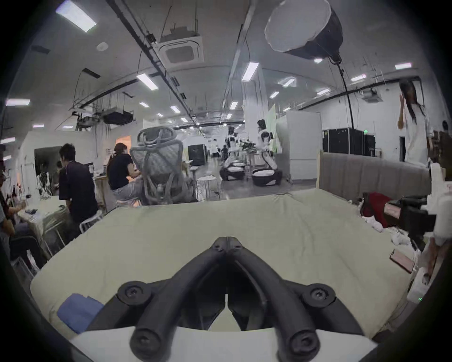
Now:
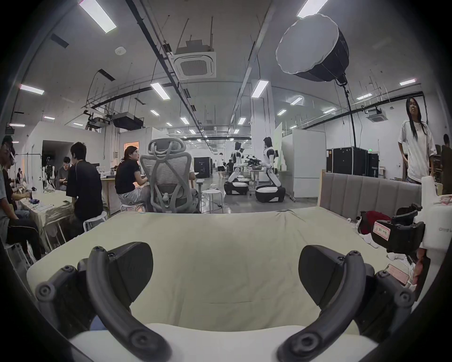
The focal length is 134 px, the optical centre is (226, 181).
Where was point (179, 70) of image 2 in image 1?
[165, 58]
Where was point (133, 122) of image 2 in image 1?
[122, 116]
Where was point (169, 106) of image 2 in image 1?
[158, 96]
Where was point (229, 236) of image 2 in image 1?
[228, 223]
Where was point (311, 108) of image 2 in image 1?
[304, 89]
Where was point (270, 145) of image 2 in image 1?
[264, 127]
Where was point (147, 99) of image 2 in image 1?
[134, 92]
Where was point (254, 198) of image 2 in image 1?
[250, 182]
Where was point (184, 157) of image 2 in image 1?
[175, 144]
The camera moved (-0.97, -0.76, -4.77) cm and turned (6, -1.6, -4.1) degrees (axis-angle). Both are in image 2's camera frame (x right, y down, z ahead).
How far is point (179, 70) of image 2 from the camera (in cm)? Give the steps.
Match in image 1: (165, 58)
Lens distortion: too large to triangulate
Estimated depth ≈ 238.8 cm
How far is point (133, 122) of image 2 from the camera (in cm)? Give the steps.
Match in image 1: (122, 116)
Lens distortion: too large to triangulate
Estimated depth ≈ 508.3 cm
